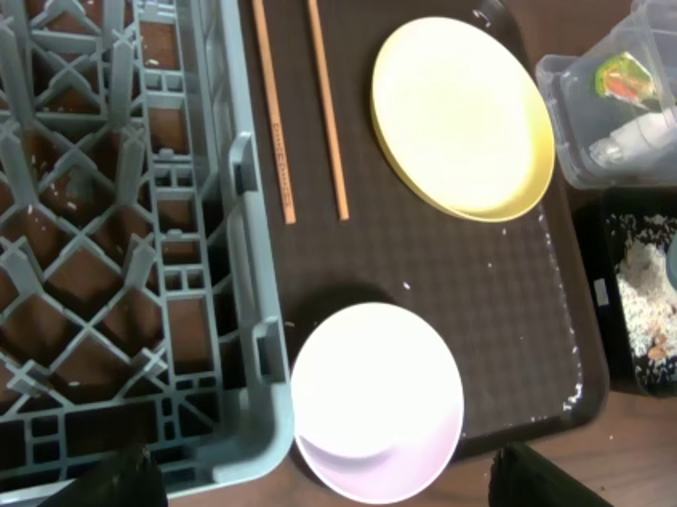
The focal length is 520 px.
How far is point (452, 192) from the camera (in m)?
0.427
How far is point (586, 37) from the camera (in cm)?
55.2
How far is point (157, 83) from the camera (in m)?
0.346
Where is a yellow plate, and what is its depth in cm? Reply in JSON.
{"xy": [460, 109], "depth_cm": 44.5}
